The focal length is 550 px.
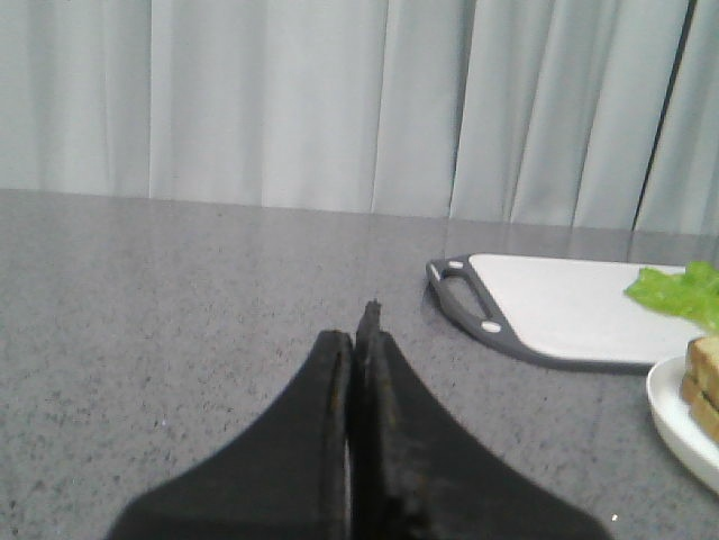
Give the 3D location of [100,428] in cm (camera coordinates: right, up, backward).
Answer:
(-13.9, -9.8, -29.7)

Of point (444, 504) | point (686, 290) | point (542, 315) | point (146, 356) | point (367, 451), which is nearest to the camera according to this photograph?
point (444, 504)

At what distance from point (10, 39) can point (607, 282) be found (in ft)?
2.542

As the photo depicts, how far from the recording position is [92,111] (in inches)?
29.18

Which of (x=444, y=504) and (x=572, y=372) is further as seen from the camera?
(x=572, y=372)

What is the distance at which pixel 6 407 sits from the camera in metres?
0.308

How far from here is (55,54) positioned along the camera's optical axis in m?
0.715

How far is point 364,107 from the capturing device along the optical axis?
756mm

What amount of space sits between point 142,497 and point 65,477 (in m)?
0.249

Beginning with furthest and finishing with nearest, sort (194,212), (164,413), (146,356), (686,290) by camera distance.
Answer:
(194,212)
(686,290)
(146,356)
(164,413)

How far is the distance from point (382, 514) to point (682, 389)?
1.209 feet

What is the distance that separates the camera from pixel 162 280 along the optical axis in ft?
1.647

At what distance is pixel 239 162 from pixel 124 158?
6.17 inches

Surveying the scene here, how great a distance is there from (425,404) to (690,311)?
489 mm

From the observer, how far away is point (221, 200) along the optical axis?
2.590 feet

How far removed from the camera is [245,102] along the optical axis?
747 millimetres

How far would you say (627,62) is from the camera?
2.484ft

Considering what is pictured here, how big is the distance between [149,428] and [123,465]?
0.096ft

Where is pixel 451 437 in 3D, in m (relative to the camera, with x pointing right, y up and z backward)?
(0.013, -0.027, -0.079)

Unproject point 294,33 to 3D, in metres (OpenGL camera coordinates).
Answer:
(-0.086, 0.276, -0.723)

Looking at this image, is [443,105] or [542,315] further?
[443,105]

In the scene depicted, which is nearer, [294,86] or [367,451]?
[367,451]

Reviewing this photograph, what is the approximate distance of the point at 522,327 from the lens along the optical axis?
1.469 feet
